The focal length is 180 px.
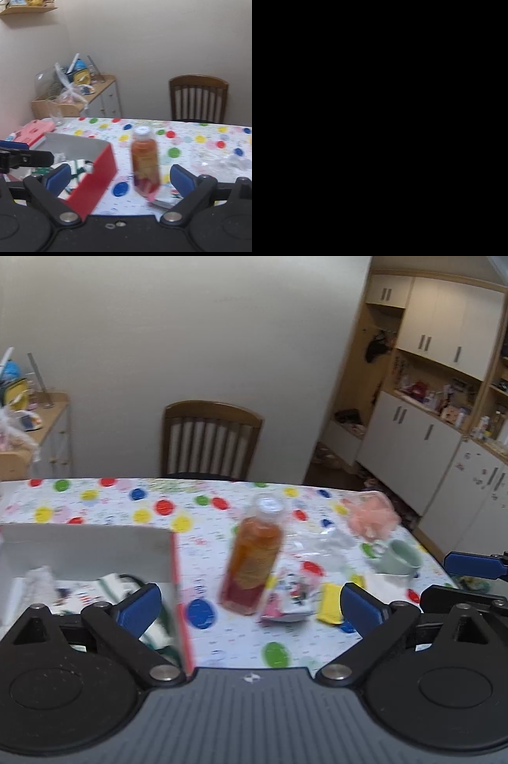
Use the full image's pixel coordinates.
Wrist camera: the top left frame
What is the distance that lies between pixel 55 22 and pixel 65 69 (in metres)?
0.40

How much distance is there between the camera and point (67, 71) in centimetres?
119.1

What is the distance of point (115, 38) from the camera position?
1204mm

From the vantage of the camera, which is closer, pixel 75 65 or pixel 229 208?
pixel 229 208

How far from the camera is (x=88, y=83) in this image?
4.010 ft

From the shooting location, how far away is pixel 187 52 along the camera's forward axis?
1113 millimetres

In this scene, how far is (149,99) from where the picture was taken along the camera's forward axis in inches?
54.52

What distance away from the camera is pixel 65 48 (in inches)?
49.44

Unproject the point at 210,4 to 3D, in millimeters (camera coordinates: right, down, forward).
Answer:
(581, -823, 880)

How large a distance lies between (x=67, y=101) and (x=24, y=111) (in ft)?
0.90

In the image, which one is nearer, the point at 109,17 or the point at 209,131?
the point at 209,131

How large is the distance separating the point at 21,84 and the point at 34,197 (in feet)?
3.36

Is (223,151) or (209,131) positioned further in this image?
(209,131)

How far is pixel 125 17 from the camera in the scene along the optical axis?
110.5 centimetres

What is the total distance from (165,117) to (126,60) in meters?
0.55

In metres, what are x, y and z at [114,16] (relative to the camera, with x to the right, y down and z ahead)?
(-0.077, -0.806, 1.114)

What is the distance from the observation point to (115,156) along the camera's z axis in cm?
57.7

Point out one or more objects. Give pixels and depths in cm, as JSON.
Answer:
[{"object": "pink bag", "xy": [35, 129], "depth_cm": 78.7}, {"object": "orange bottle", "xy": [145, 160], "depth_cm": 36.0}, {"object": "Christmas-print bag", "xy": [76, 172], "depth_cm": 44.8}]
